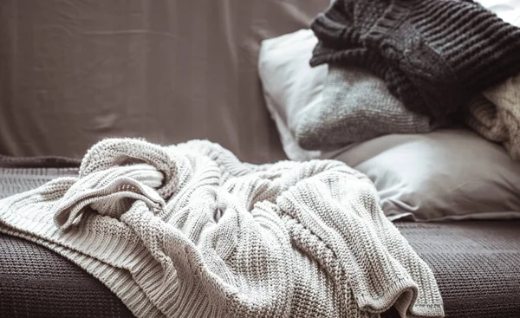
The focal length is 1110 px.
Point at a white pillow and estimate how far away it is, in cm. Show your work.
Location: (291, 85)
Edge pixels: (286, 35), (298, 159)
Apparent span = √((298 − 286)² + (159 − 35)²) = 125 px
Real span ≈ 36.0 cm
Distance from the camera = focal length × real span ÷ apparent span = 1110 × 36.0 ÷ 125 = 319.7 cm
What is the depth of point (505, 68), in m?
2.755
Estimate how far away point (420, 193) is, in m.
2.768
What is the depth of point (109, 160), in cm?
254.4
